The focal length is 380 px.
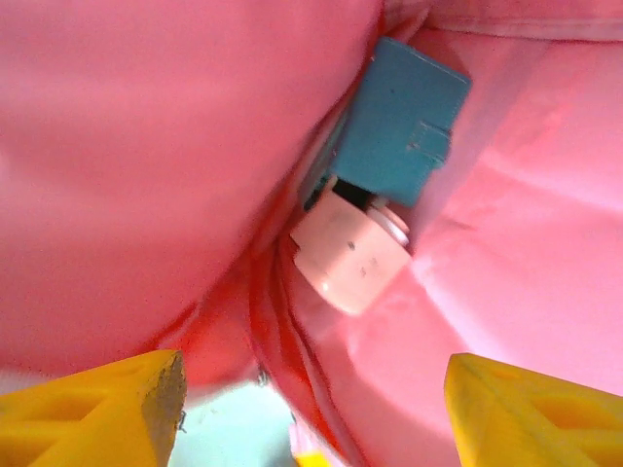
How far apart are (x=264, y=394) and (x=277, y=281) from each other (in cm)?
15.8

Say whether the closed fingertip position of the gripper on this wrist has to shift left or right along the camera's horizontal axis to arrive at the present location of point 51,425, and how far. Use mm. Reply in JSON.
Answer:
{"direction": "left", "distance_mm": 42}

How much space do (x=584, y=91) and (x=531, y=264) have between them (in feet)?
0.315

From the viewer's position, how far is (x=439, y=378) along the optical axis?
0.227 m

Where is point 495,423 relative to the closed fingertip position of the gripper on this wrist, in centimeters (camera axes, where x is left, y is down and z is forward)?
(-3.3, 0.2, -2.4)

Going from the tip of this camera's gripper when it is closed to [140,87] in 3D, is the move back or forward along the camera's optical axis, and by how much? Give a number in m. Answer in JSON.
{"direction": "forward", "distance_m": 0.077}

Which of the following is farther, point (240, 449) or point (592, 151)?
point (240, 449)

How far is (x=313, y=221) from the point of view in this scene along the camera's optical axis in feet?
0.967

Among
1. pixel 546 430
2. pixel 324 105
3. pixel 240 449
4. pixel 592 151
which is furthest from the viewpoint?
pixel 240 449

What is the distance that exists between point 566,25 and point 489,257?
0.451 feet

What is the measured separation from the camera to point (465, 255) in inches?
9.96

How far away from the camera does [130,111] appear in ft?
0.572

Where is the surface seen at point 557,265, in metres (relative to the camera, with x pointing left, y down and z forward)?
(-0.137, 0.017, 0.209)

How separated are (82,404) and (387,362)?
211 millimetres

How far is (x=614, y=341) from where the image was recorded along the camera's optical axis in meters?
0.177

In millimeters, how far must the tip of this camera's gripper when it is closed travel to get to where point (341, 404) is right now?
174

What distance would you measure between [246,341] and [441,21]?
0.287 meters

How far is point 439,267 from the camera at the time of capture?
0.264 meters

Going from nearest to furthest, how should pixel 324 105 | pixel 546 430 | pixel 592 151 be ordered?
pixel 546 430 < pixel 592 151 < pixel 324 105

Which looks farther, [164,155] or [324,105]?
[324,105]

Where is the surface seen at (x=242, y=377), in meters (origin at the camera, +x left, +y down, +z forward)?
(0.049, 0.107, 0.283)

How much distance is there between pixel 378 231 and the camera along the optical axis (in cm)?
25.9

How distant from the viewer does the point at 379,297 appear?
28.2 centimetres

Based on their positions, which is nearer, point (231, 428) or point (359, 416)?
point (359, 416)

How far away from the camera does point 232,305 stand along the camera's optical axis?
11.98 inches

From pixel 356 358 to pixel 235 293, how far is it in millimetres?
112

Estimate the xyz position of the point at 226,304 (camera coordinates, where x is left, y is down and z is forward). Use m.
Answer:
(0.065, 0.055, 0.300)
